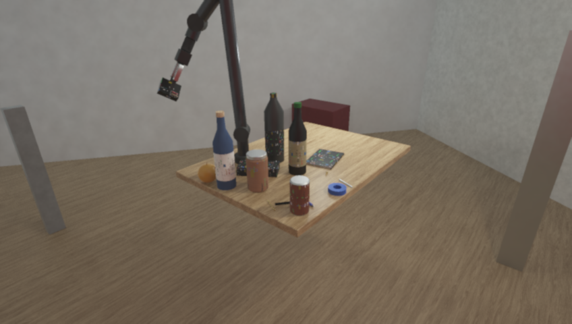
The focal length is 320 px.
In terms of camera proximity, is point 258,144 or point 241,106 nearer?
point 241,106

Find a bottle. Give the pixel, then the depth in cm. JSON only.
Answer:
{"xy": [297, 143], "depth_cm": 130.6}

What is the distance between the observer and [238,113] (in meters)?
1.390

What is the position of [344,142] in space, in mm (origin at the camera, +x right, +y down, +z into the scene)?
(309, -102, 1717)

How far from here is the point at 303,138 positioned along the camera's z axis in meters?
1.304

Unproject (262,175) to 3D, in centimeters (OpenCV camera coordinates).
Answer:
(-8.6, 4.9, 120.6)

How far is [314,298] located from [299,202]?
3.746 ft

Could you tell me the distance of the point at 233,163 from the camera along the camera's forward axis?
123.7 cm

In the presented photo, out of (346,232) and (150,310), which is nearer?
(150,310)

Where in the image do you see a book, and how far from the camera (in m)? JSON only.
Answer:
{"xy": [324, 158], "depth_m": 1.500}

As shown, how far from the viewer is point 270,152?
1.462m

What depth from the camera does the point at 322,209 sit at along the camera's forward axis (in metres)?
1.122

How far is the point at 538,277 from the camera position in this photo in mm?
2096

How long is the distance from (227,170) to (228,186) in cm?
6.9

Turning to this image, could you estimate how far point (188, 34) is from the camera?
131.3 centimetres

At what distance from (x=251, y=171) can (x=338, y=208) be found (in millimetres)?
1827

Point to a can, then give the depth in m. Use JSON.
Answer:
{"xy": [299, 195], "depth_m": 1.051}

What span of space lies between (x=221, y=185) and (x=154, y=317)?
3.644 feet

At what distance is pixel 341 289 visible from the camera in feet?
6.641

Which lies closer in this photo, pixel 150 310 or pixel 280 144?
pixel 280 144
